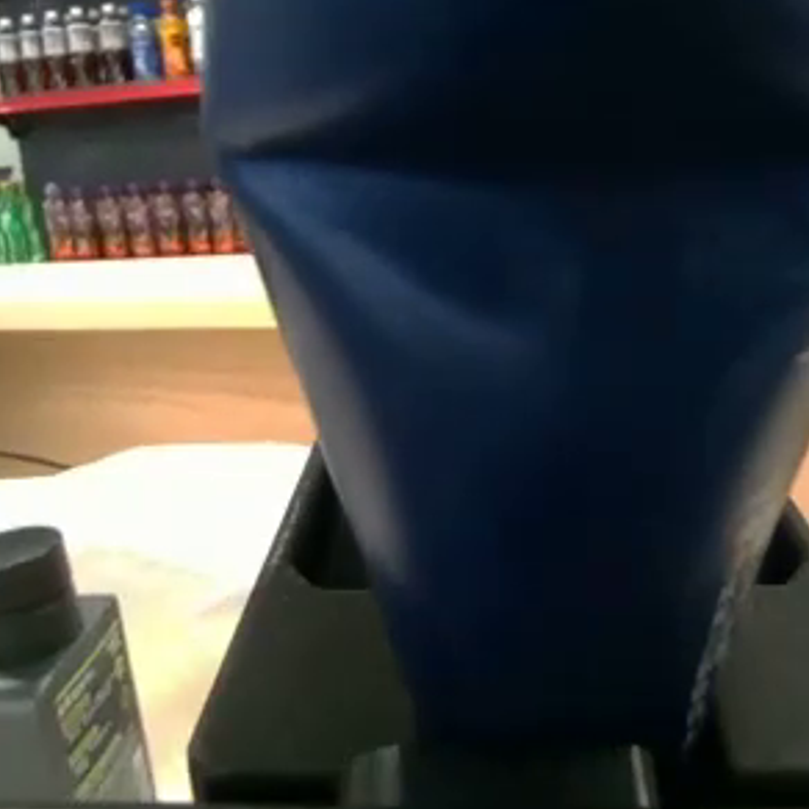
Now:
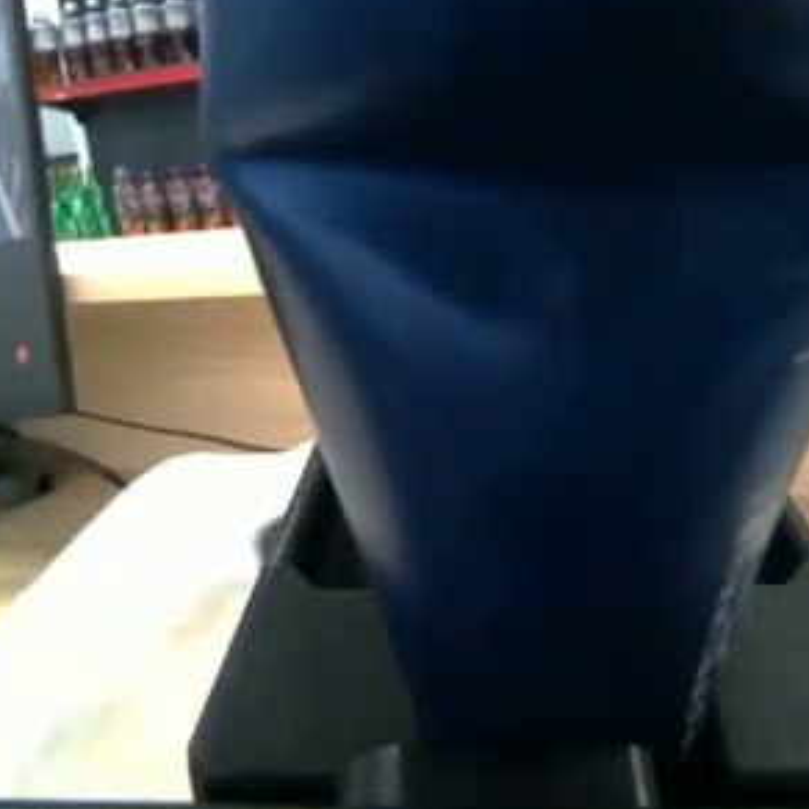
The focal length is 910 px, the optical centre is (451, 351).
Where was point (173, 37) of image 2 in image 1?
[107, 57]
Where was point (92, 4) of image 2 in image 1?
[28, 21]
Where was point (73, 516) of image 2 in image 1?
out of view
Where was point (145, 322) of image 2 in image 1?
out of view
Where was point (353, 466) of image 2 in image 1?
on the gripper
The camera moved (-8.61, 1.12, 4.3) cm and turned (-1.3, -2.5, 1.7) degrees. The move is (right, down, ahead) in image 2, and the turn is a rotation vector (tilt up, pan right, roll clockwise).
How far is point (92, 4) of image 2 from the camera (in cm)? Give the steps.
In image 1: (28, 21)
Lens distortion: small
Without the rotation = (28, 21) rotated by (1.3, 2.5, -1.7) degrees = (62, 16)
Parallax in x = 62 - 92 = -30 px
Pixels from centre = 62 - 451 = -389 px
Depth = (focal length × move right - pixels from centre × move ahead) / parallax = (910 × (-8.61) - (-389) × 4.3) / (-30) = (-7835.1 - (-1672.7)) / (-30) = -6162.4 / (-30) = 205.4 cm
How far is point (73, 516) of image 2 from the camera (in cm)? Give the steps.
In image 1: out of view, so can't triangulate
Depth ≈ 58.5 cm
